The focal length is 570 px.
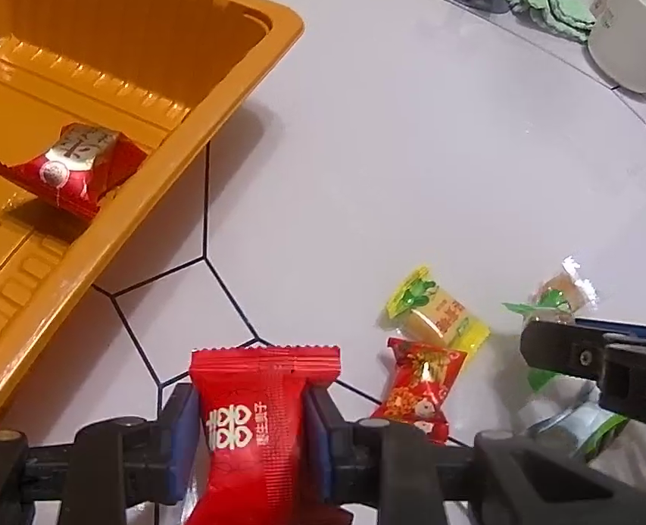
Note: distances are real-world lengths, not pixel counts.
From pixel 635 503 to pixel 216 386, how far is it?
0.108 metres

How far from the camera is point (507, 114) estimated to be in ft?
1.213

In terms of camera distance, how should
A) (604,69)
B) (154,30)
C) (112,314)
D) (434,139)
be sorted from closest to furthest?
1. (112,314)
2. (154,30)
3. (434,139)
4. (604,69)

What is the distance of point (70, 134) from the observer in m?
0.221

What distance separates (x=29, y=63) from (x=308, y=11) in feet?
0.659

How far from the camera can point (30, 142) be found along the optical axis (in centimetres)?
25.4

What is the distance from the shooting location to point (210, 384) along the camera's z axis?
0.477ft

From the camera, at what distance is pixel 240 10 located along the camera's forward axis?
9.94 inches

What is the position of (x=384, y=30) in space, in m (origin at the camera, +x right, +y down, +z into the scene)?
(0.049, -0.170, 0.392)

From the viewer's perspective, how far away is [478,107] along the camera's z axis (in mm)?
364

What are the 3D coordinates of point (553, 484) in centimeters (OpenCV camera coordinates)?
(3.9, 3.6, 8.2)

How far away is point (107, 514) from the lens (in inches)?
2.65

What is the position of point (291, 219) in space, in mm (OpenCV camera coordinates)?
(-15, -21, 270)

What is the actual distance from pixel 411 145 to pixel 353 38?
10.8 cm

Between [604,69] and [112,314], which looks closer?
[112,314]

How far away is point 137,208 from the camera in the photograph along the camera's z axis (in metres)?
0.169

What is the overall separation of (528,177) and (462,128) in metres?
0.053

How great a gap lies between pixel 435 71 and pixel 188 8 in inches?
7.41

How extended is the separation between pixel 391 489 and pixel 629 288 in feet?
0.943

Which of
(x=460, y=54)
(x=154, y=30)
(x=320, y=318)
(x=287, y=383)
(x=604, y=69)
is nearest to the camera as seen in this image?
(x=287, y=383)

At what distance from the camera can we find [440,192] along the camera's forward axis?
0.306m

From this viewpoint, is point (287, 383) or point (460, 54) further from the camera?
point (460, 54)

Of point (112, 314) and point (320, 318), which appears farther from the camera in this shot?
point (320, 318)
